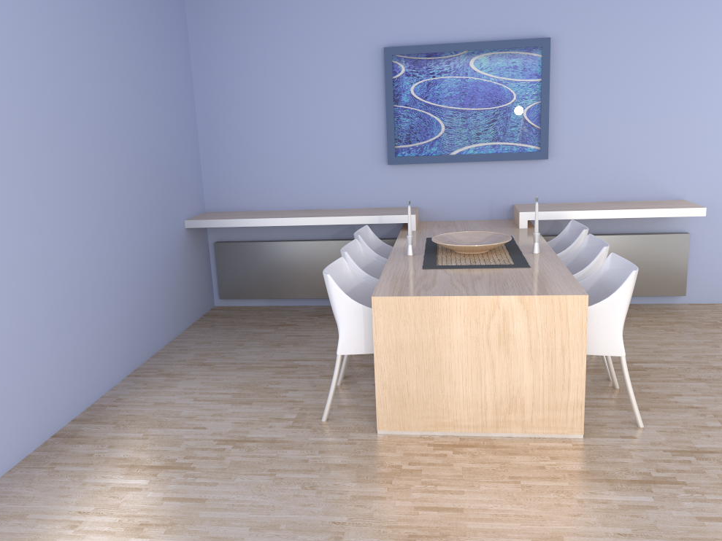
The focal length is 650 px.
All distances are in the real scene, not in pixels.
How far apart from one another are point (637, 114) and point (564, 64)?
675 mm

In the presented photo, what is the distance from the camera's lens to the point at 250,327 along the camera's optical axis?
16.8 feet

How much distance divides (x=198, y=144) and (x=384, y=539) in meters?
3.91

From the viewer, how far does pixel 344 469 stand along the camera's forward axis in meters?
2.94

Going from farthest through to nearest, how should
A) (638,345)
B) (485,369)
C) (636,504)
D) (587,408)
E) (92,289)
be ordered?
(638,345) > (92,289) > (587,408) > (485,369) > (636,504)

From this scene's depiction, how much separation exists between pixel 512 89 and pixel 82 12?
302 cm

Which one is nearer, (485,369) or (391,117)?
(485,369)

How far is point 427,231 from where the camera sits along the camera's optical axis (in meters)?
4.84

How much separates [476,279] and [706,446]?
4.30 feet

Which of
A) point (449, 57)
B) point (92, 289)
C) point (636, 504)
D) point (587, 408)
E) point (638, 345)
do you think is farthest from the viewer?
point (449, 57)

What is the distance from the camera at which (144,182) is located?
446cm

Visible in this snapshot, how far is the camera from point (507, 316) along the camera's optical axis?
120 inches

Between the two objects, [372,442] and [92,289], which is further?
[92,289]

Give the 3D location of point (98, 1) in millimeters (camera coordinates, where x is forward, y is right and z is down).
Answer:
(3901, -1582, -1624)

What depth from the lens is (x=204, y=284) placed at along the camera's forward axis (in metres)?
5.51

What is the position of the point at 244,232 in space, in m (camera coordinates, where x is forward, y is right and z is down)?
(5.57, -1.00, -0.32)

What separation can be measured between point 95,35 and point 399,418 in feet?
9.39

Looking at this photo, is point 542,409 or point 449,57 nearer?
point 542,409

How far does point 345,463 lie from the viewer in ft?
9.83

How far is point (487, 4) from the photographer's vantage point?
4.90 metres

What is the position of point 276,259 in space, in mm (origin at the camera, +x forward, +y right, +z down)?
(5495, -719, -96)

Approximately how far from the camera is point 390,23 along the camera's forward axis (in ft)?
16.5

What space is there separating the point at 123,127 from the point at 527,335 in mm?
2857
